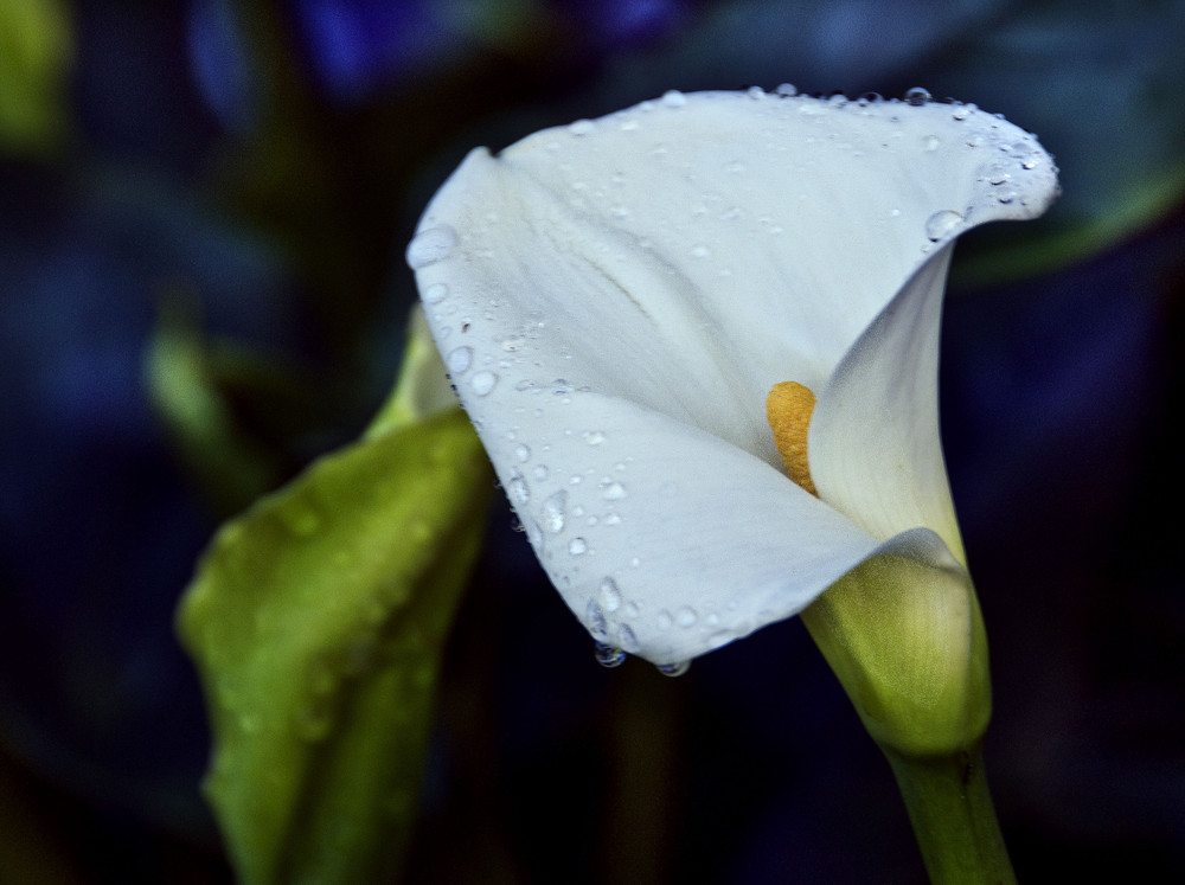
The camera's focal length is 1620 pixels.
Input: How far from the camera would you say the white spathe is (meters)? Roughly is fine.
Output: 0.23 metres
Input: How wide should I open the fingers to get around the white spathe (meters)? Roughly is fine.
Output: 0.08 metres
